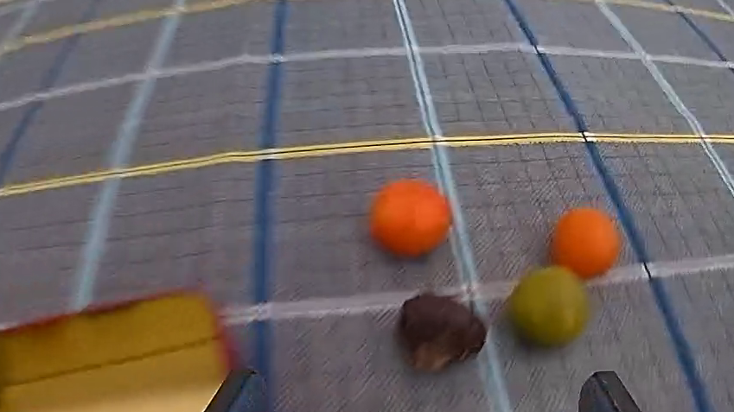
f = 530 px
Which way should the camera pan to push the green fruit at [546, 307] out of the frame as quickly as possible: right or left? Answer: Left.
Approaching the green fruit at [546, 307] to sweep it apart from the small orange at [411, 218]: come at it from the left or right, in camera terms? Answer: Left.
